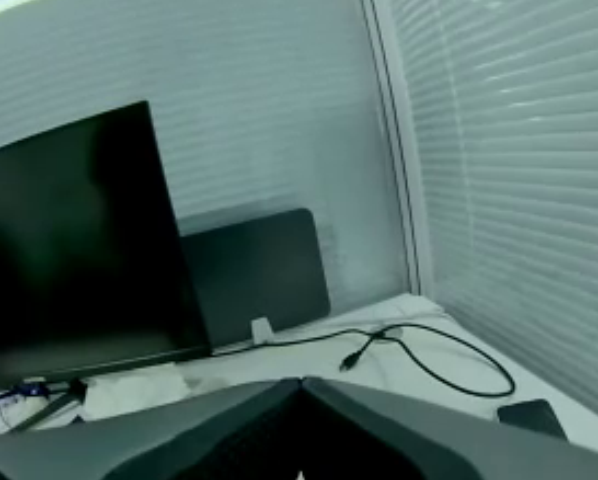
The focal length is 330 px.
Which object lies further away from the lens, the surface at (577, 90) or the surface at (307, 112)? the surface at (307, 112)
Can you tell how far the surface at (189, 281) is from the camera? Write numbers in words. forty-five centimetres
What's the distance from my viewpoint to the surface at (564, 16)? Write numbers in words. twenty-seven centimetres
